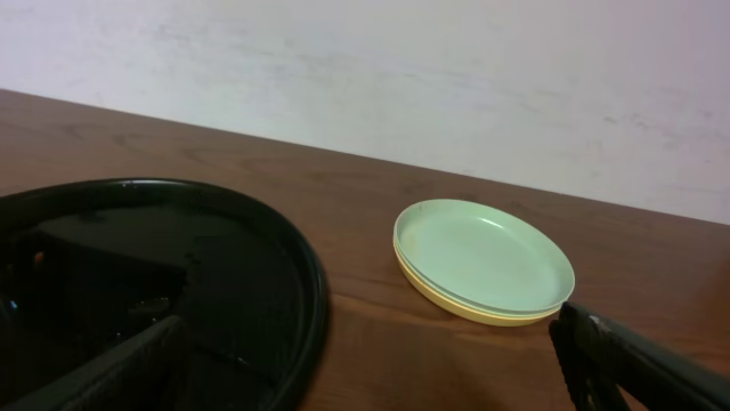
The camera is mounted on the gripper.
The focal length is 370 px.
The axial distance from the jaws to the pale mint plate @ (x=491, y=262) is 0.272 meters.
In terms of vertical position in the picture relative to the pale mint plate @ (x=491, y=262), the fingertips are further down.
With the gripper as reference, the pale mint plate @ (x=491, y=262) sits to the right.
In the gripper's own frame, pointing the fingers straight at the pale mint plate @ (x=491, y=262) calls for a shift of 0.140 meters right and 0.155 meters down.
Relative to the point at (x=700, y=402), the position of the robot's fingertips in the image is higher.
